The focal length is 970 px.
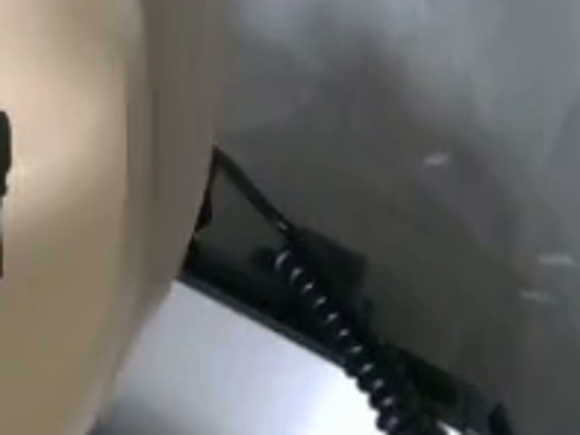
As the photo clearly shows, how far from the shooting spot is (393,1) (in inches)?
24.46

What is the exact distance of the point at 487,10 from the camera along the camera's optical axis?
1.990 ft

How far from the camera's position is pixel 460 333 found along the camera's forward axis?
25.27 inches

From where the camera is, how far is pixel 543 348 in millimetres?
630

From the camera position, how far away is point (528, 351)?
24.91 inches

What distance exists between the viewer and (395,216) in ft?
2.110

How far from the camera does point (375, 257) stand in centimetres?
65.1

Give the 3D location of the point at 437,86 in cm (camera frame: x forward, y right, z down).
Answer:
(62.3, 9.6, -8.5)

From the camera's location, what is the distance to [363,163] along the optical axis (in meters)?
0.644

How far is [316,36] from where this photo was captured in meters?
0.639
